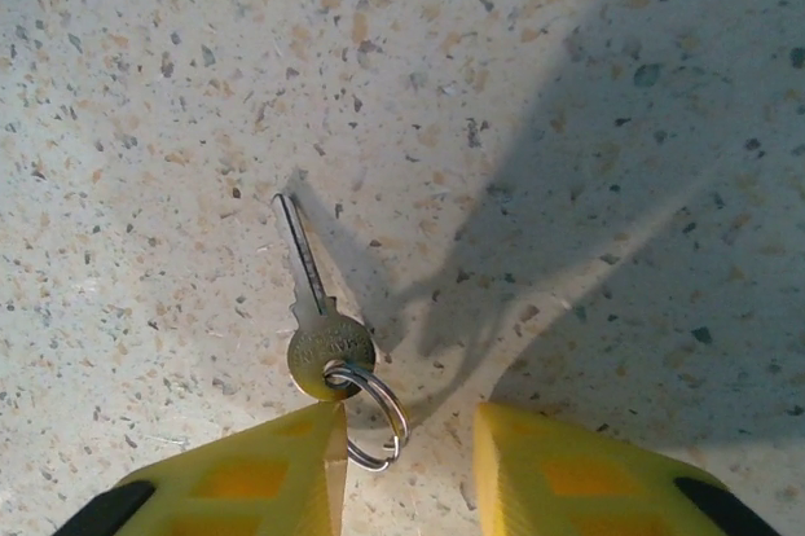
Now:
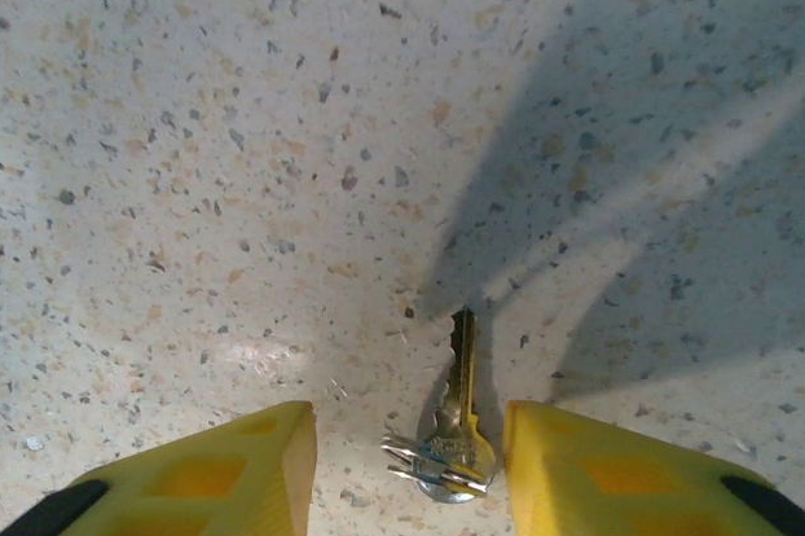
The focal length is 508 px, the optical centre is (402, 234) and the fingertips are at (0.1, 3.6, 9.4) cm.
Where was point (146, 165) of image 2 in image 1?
[14, 80]
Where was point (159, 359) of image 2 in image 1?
[56, 263]
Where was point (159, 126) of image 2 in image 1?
[17, 41]
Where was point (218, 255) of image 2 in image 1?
[81, 158]
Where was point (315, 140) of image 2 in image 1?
[134, 31]
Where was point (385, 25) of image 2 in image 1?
out of view
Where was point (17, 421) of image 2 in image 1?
out of view
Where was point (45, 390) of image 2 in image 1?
out of view
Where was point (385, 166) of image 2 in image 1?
[193, 47]
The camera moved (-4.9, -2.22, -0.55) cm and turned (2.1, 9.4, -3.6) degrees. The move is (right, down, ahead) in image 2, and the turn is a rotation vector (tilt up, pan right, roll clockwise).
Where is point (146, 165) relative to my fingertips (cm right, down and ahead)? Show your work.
In image 1: (14, 80)
Lens distortion: small
With the camera's turn undone = (14, 80) rotated by (-2.1, -9.4, 3.6) degrees = (-120, 48)
Shift in x = -120 - 146 = -266 px
Pixels from centre = -120 - 402 = -522 px
Depth = (focal length * move right - pixels from centre * move ahead) / shift = (508 * (-4.9) - (-522) * (-0.55)) / (-266) = (-2489.2 - 287.1) / (-266) = -2776.3 / (-266) = 10.4 cm
Right of the camera = (x - centre x) * depth / focal length = (146 - 402) * 10.4 / 508 = -5.2 cm
Down from the camera = (y - centre y) * depth / focal length = (165 - 234) * 10.4 / 508 = -1.4 cm
From the fingertips = (right, down, depth) - fingertips = (-5.2, -1.4, 10.4) - (0.1, 3.6, 9.4) = (-5.3, -5.0, 1.0) cm
Is that point where the fingertips would close? no
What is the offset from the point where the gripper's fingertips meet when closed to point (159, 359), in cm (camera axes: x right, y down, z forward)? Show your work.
In image 1: (56, 263)
Lens distortion: small
With the camera's turn undone = (56, 263) rotated by (-2.1, -9.4, 3.6) degrees = (-86, 259)
Shift in x = -86 - 159 = -245 px
Pixels from centre = -86 - 402 = -488 px
Depth = (focal length * move right - pixels from centre * move ahead) / shift = (508 * (-4.9) - (-488) * (-0.55)) / (-245) = (-2489.2 - 268.4) / (-245) = -2757.6 / (-245) = 11.3 cm
Right of the camera = (x - centre x) * depth / focal length = (159 - 402) * 11.3 / 508 = -5.4 cm
Down from the camera = (y - centre y) * depth / focal length = (359 - 234) * 11.3 / 508 = 2.8 cm
From the fingertips = (right, down, depth) - fingertips = (-5.4, 2.8, 11.3) - (0.1, 3.6, 9.4) = (-5.5, -0.8, 1.9) cm
Is that point where the fingertips would close? no
